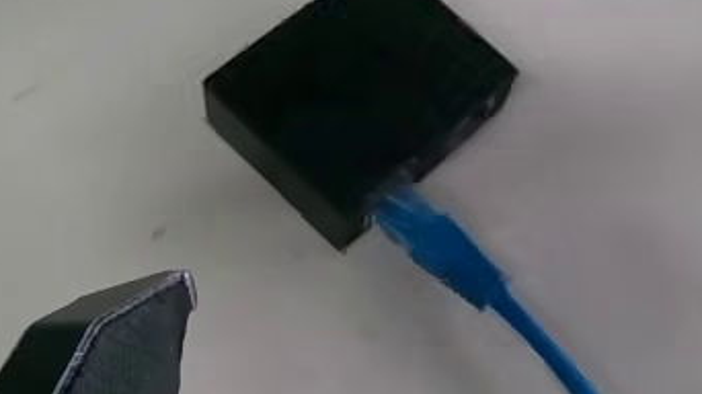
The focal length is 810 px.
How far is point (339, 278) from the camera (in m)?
0.17
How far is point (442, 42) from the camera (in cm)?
17.6
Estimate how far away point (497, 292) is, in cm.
16.6
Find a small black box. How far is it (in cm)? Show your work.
Pixel: (374, 83)
Endpoints: (263, 173), (446, 9)
Apparent size = √((446 - 263)² + (173 - 9)²) = 246 px
Real size ≈ 5.4 cm
Depth = focal length · real size / apparent size = 810 · 5.4 / 246 = 17.8 cm
